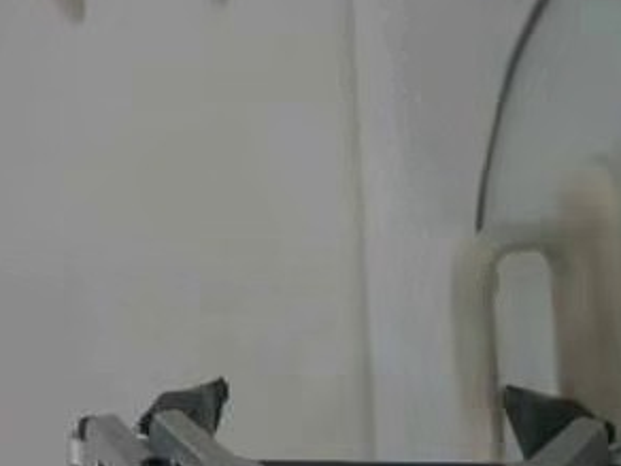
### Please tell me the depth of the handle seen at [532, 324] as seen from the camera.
Around 0.301 m.

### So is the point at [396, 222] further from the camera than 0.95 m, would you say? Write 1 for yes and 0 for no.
0

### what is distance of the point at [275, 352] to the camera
Looks like 0.584 m.

